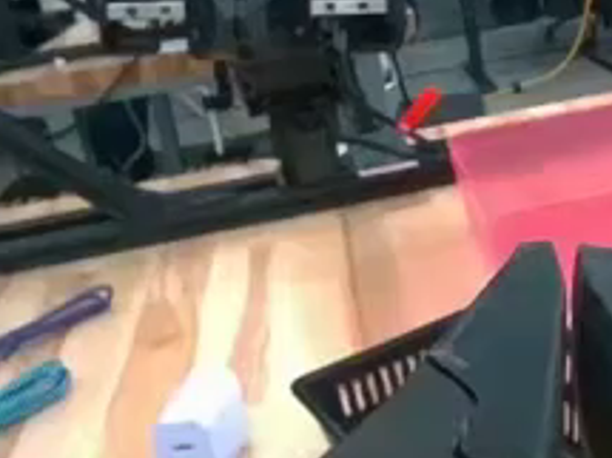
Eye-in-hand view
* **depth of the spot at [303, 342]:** 56 cm
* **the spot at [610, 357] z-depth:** 8 cm
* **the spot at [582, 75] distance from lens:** 427 cm
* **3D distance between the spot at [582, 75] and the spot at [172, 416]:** 414 cm
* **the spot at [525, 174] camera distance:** 66 cm
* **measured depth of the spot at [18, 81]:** 181 cm
